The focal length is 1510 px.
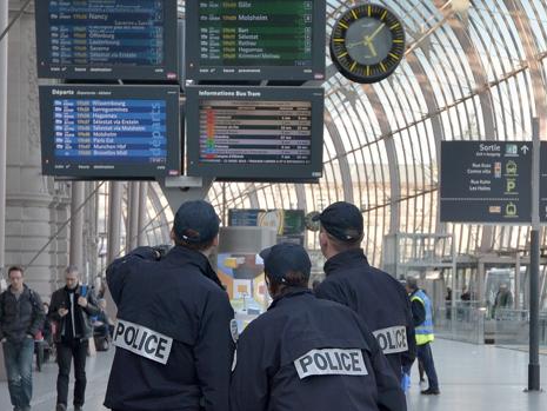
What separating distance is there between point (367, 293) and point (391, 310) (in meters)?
0.19

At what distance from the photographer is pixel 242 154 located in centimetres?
1227

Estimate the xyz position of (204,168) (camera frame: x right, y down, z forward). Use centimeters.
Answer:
(-56, -29, 1218)

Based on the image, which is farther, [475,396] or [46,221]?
[46,221]

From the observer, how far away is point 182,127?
12441 millimetres

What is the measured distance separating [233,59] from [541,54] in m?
38.0

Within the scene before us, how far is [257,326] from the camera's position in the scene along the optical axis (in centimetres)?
560

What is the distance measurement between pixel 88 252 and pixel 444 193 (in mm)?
29208

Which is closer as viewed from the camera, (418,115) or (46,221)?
(46,221)

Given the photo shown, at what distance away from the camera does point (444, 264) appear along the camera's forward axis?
48.3 metres

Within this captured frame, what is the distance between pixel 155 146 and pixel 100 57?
2.76ft

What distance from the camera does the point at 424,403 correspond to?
19522mm

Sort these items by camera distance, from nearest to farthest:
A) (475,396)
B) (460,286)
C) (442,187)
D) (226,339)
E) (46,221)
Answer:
1. (226,339)
2. (475,396)
3. (442,187)
4. (46,221)
5. (460,286)

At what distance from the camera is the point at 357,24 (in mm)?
13067

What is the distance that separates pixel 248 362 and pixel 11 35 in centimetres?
2822

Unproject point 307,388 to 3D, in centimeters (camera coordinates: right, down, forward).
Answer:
(12, 66, 543)

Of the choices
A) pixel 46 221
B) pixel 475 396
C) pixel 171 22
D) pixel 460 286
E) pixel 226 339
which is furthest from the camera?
pixel 460 286

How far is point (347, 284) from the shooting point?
7322 millimetres

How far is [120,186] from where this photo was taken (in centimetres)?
4168

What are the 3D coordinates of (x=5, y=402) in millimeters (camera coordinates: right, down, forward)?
(-3179, 2328, 17938)

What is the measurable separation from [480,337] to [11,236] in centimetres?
1298

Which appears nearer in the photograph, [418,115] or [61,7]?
[61,7]

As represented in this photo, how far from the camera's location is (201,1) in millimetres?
12355
